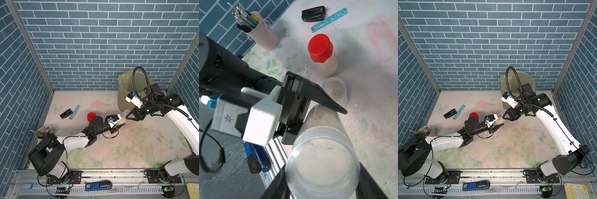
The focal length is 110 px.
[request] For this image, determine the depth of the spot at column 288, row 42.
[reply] About 54.8 centimetres.
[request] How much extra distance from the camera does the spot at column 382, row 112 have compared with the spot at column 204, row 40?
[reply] About 14.5 centimetres.
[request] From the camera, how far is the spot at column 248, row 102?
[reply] About 10.6 centimetres.
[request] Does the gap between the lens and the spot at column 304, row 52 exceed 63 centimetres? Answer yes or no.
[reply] No.
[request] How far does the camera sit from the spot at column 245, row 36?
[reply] About 66.7 centimetres.
